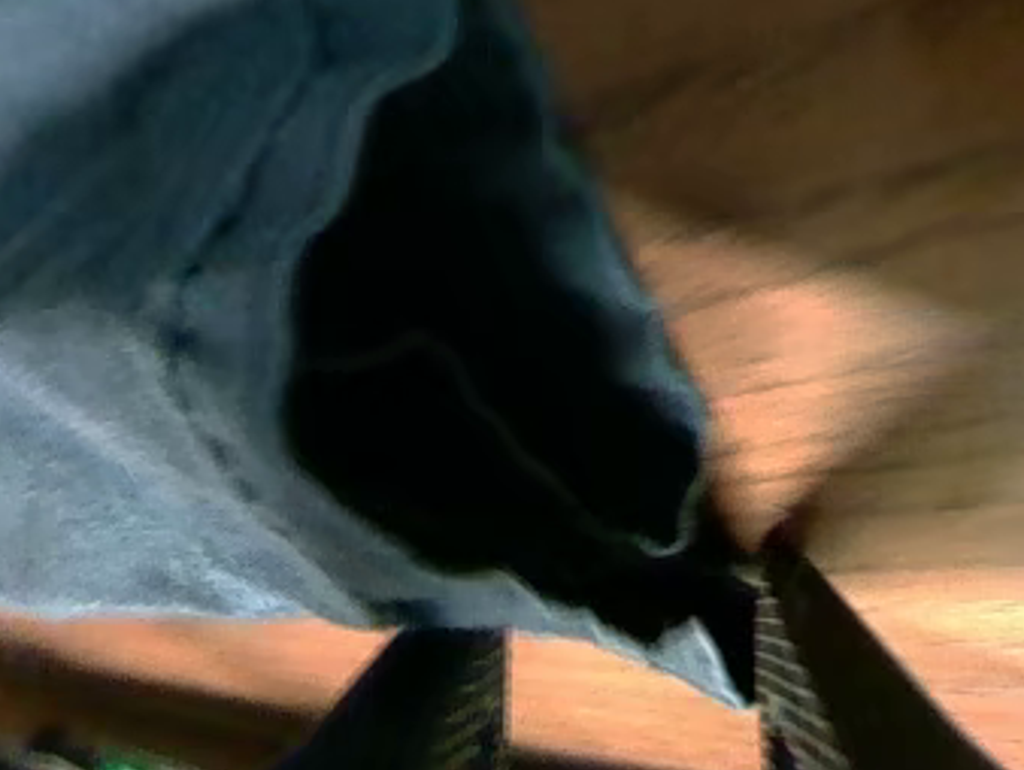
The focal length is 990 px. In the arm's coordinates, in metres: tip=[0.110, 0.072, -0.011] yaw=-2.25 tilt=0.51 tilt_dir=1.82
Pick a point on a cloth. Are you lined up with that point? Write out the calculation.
Cloth: at (165, 319)
Going straight down, the gripper lands at: (628, 629)
Error right in the image ≈ -0.037 m
Error up in the image ≈ 0.036 m
Image right, in the arm's axes = (cos(yaw), sin(yaw)) = (cos(-2.25), sin(-2.25)) = (-0.628, -0.778)
Image up, in the arm's axes = (-sin(yaw), cos(yaw)) = (0.778, -0.628)
Move = error right · image right + error up · image up = -0.037 · (-0.628, -0.778) + 0.036 · (0.778, -0.628) = (0.051, 0.006) m
Goal = tip + move = (0.110, 0.072) + (0.051, 0.006) = (0.161, 0.078) m
Distance to move = √(0.051² + 0.006²) = 0.051 m
Lined up (within 0.02 m)? 0.051 ≥ 0.02, so no
